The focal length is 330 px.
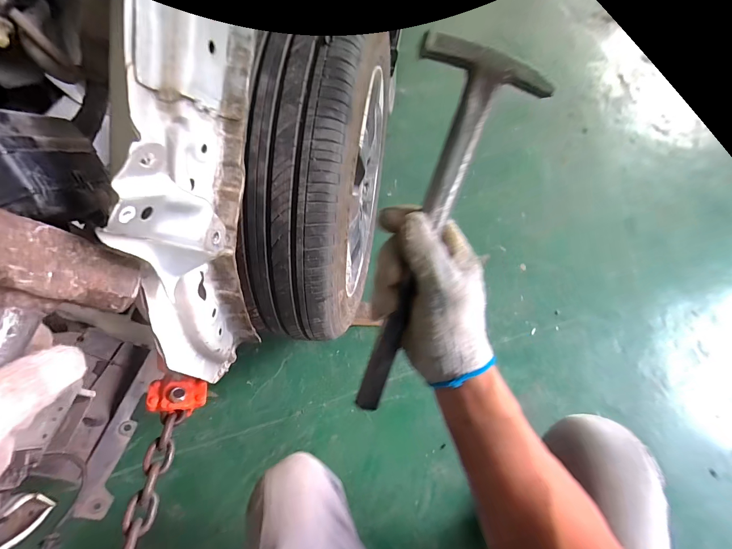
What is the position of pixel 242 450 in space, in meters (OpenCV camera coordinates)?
(-0.280, 0.398, 0.755)

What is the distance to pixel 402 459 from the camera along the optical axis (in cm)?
74.1

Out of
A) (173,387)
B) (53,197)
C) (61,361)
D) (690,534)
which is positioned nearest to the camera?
(61,361)

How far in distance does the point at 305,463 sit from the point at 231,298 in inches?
13.72

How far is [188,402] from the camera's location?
381mm

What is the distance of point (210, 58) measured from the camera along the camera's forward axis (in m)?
0.25

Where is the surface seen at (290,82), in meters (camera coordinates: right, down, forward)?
(-0.089, -0.228, 0.395)

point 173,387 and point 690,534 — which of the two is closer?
point 173,387

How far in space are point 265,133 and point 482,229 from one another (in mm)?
834

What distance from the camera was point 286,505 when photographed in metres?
0.48

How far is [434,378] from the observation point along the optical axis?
0.27 metres

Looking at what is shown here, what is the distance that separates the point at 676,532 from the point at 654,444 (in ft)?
0.60

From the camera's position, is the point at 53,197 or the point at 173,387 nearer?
the point at 53,197

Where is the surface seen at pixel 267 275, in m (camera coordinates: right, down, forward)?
(-0.139, 0.001, 0.469)

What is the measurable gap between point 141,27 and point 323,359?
0.75m

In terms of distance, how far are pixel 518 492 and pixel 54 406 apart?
63.8 centimetres

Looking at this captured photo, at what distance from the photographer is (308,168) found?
404 mm

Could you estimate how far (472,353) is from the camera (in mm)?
251

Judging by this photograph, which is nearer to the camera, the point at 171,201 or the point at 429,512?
the point at 171,201

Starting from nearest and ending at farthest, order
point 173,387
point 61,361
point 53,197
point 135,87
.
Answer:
point 61,361, point 135,87, point 53,197, point 173,387

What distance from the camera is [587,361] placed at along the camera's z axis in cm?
85.7

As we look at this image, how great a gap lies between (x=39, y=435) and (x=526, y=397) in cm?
93.9

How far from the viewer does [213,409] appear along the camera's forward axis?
791mm
